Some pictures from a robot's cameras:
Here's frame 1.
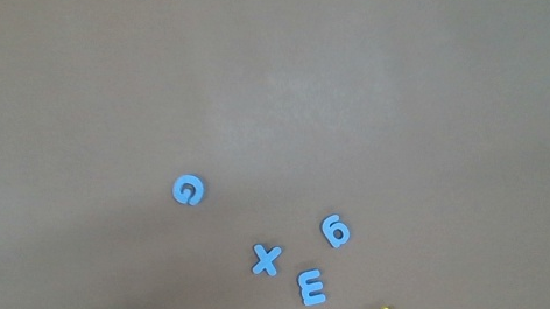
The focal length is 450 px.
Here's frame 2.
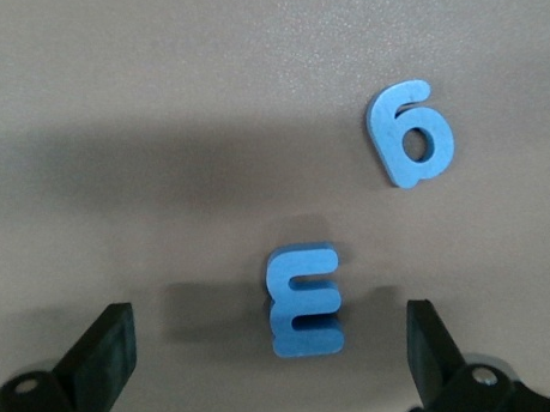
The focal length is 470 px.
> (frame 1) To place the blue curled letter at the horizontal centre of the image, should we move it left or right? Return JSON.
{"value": "right"}
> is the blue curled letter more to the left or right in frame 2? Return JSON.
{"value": "right"}
